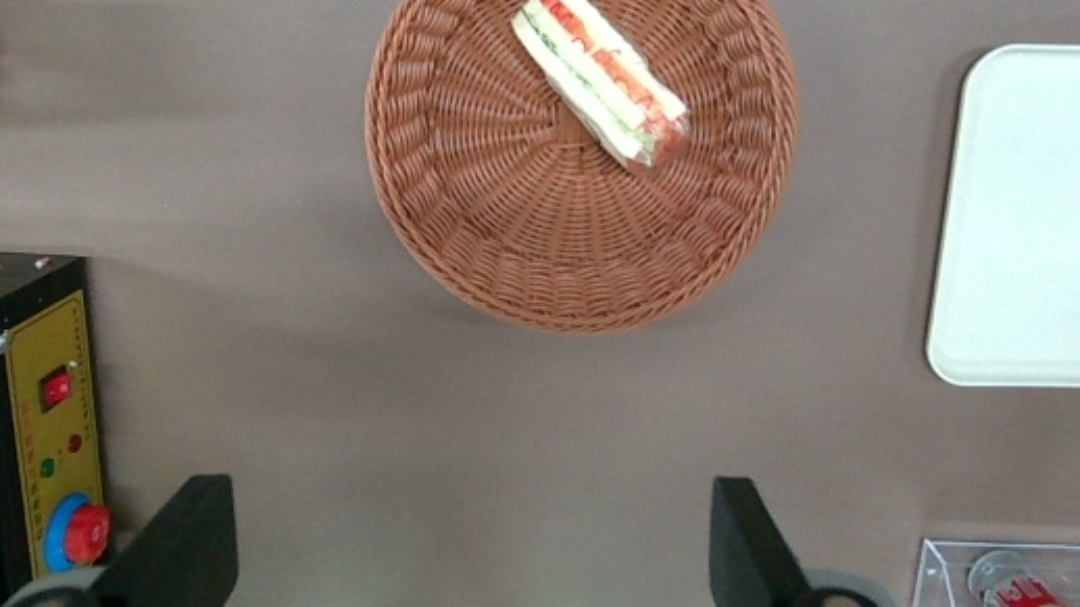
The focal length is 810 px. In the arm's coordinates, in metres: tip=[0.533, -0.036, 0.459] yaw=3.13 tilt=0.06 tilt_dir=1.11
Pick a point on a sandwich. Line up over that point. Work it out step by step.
Sandwich: at (599, 76)
Spot straight below the gripper: (533, 170)
Gap right in the picture: about 0.044 m
Gap up in the picture: about 0.071 m
Picture right, in the arm's axes = (cos(yaw), sin(yaw)) = (cos(3.13), sin(3.13)) = (-1.000, 0.012)
Picture up, in the arm's axes = (-sin(yaw), cos(yaw)) = (-0.012, -1.000)
Move = gap right * picture right + gap up * picture up = 0.044 * (-1.000, 0.012) + 0.071 * (-0.012, -1.000) = (-0.045, -0.070) m
Goal = tip + move = (0.533, -0.036) + (-0.045, -0.070) = (0.488, -0.106) m
Distance to move = sqrt((-0.045)^2 + (-0.070)^2) = 0.083 m
Lined up before moving (within 0.02 m)? 0.083 >= 0.02, so no
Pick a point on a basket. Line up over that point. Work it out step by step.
Basket: at (472, 197)
Spot straight below the gripper: (533, 170)
Gap right in the picture: about -0.046 m
Gap up in the picture: about -0.020 m
Picture right, in the arm's axes = (cos(yaw), sin(yaw)) = (cos(3.13), sin(3.13)) = (-1.000, 0.012)
Picture up, in the arm's axes = (-sin(yaw), cos(yaw)) = (-0.012, -1.000)
Move = gap right * picture right + gap up * picture up = -0.046 * (-1.000, 0.012) + (-0.020) * (-0.012, -1.000) = (0.046, 0.019) m
Goal = tip + move = (0.533, -0.036) + (0.046, 0.019) = (0.579, -0.017) m
Distance to move = sqrt(0.046^2 + 0.019^2) = 0.050 m
Lined up before moving (within 0.02 m)? 0.050 >= 0.02, so no
